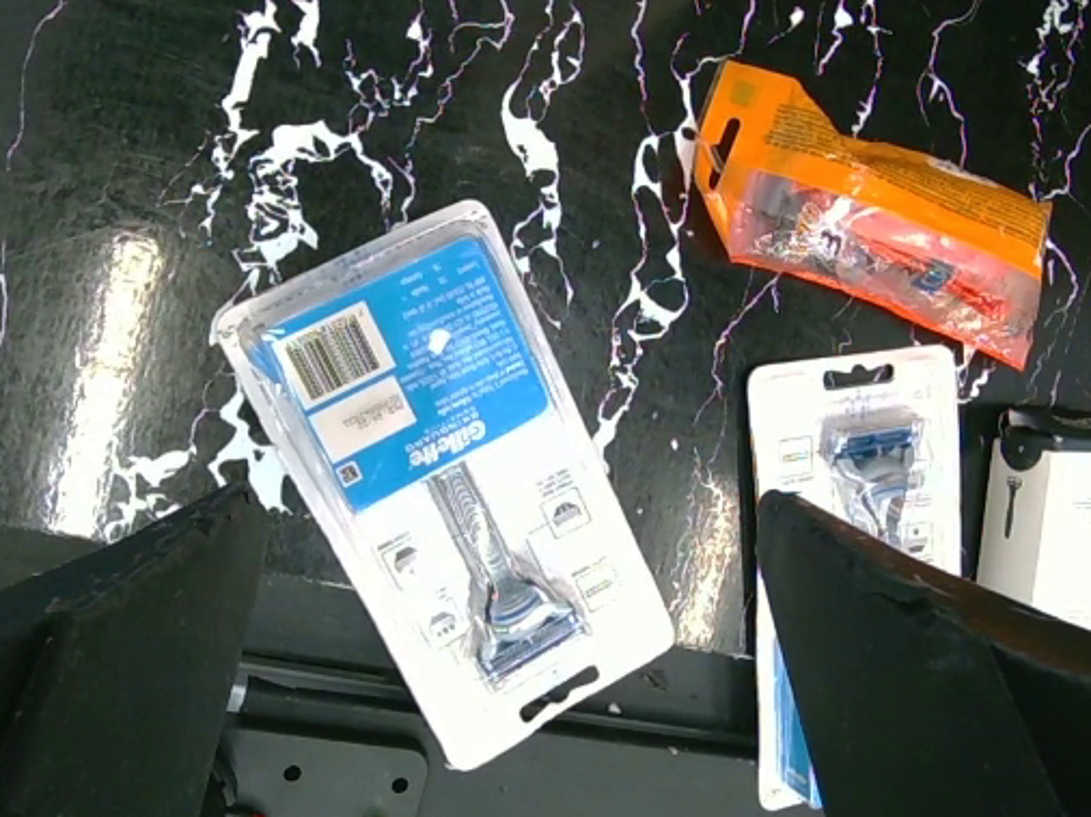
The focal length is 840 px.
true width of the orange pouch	6 cm
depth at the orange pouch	32 cm
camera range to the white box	35 cm
